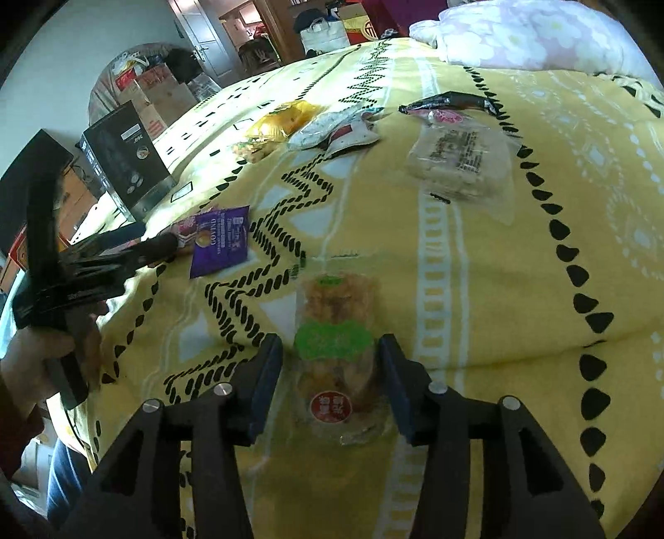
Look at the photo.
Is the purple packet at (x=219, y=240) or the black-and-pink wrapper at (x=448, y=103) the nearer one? The purple packet.
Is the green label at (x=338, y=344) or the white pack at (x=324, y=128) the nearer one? The green label.
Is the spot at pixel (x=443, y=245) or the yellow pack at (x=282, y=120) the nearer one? The spot at pixel (x=443, y=245).
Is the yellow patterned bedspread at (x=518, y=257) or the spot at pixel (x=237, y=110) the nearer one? The yellow patterned bedspread at (x=518, y=257).
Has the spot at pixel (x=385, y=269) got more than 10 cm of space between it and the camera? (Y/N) Y.
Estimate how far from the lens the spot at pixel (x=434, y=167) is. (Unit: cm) 14.7 cm.
